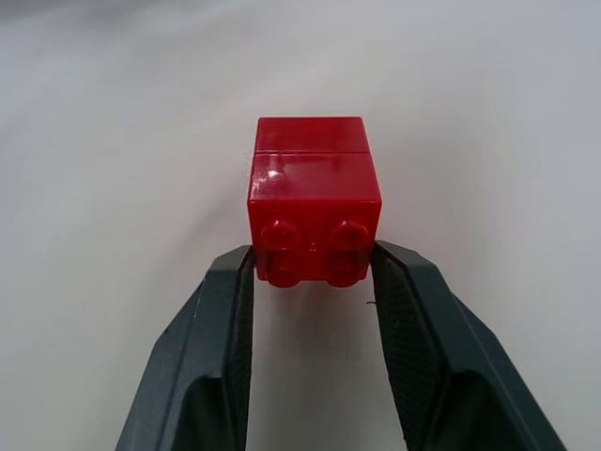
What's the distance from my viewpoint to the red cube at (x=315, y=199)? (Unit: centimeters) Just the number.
9
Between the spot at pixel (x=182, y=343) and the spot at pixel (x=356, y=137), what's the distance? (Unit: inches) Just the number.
3
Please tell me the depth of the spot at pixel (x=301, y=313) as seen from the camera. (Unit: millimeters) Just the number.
107
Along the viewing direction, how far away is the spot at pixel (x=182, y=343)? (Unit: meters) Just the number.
0.06
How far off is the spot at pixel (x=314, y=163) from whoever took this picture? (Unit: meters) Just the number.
0.10
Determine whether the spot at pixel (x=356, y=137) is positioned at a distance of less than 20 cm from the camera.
Yep
